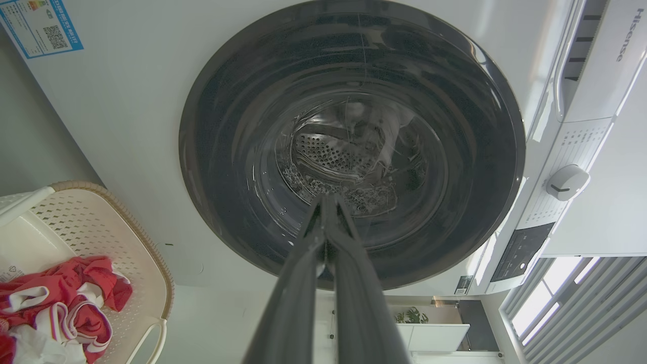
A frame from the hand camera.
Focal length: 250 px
**Compared with pixel (143, 210), is pixel (413, 62) closer to the camera? Return a boolean.**
true

**I'm wondering how far pixel (250, 247) is from pixel (413, 62). [cm]**
39.7 centimetres

**distance from camera to pixel (333, 89), in cm?**
32.9 centimetres

**Let me know the depth of pixel (250, 247). [cm]**
46.8 centimetres

